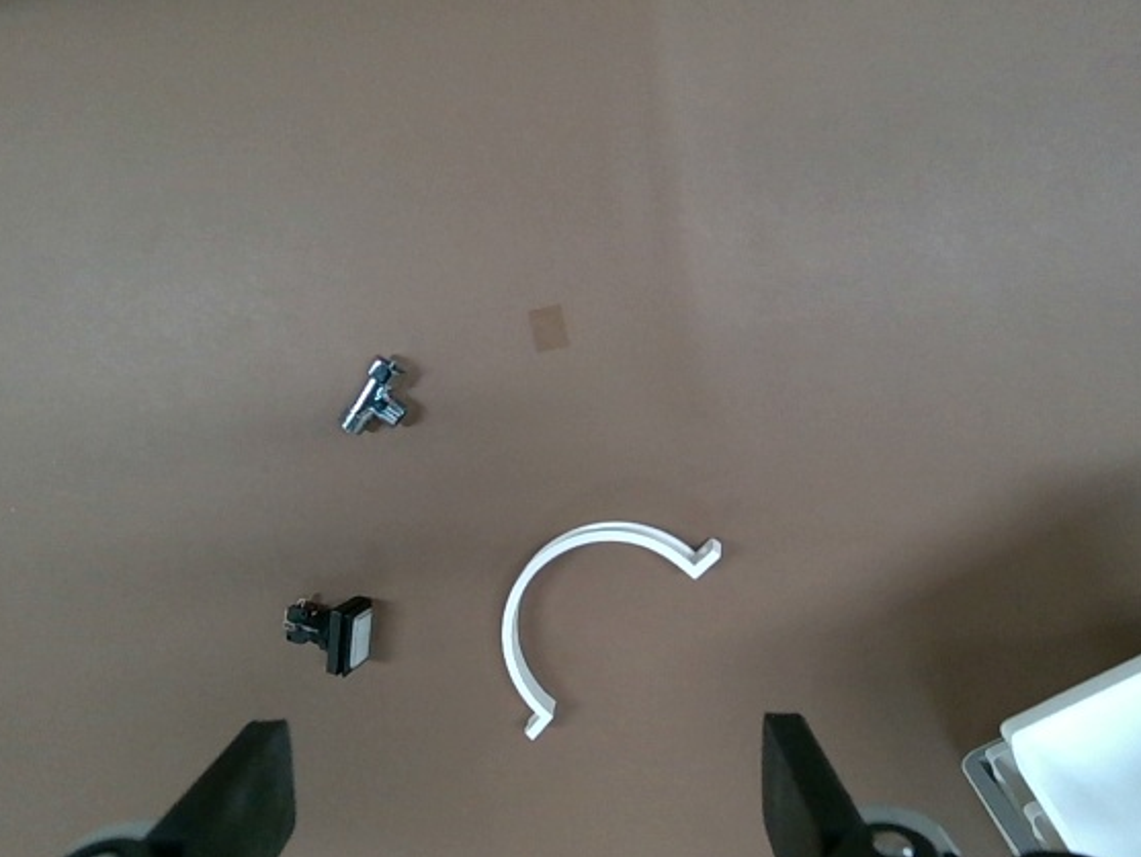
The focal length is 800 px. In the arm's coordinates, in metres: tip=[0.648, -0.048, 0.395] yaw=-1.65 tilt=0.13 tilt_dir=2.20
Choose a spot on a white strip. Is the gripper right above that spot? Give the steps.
White strip: at (691, 560)
Where the gripper would land: (622, 423)
Offset right in the picture ≈ 0.048 m
Offset up in the picture ≈ -0.095 m
Picture right, in the arm's axes = (cos(yaw), sin(yaw)) = (cos(-1.65), sin(-1.65)) = (-0.079, -0.997)
Picture up, in the arm's axes = (-sin(yaw), cos(yaw)) = (0.997, -0.079)
Move = offset right × picture right + offset up × picture up = 0.048 × (-0.079, -0.997) + (-0.095) × (0.997, -0.079) = (-0.099, -0.040) m
New position = tip + move = (0.648, -0.048) + (-0.099, -0.040) = (0.549, -0.088) m
Distance to move = √((-0.099)² + (-0.040)²) = 0.107 m
Lined up (within 0.02 m)? 0.107 ≥ 0.02, so no
